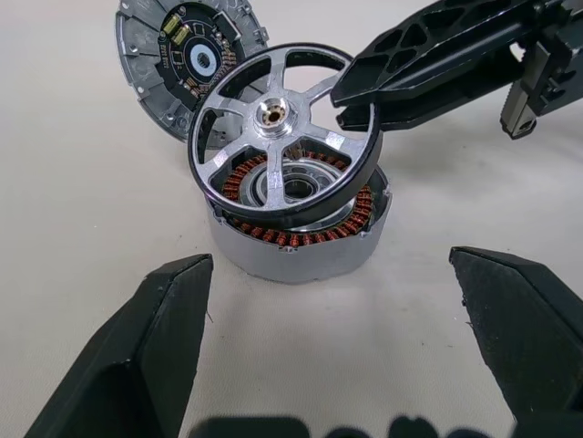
Prompt: I want to know how far the motor housing near (301, 239) is from the camera. Tell me briefly.
Response: I'd estimate 14 centimetres.

Prompt: how far away is the spoked rotor near (283, 136) from the camera in this shot
Tell me briefly.
Response: The depth is 14 centimetres.

Prompt: What distance separates the surface at (402, 79) from the camera? Tell me briefly.
Response: The surface at (402, 79) sits about 12 centimetres away.

Prompt: In this image, which is closer: the surface at (393, 292) or the surface at (236, 38)? Tell me briefly.
Response: the surface at (393, 292)

Prompt: camera distance: the surface at (457, 58) less than the surface at (555, 369)? Answer yes or no.
Response: No.

Prompt: Estimate the camera's range to the surface at (516, 294). Tell me briefly.
Response: 8 centimetres or so.

Prompt: From the camera, how far is the surface at (375, 292)? Tell me briefly.
Response: Roughly 15 centimetres from the viewpoint.

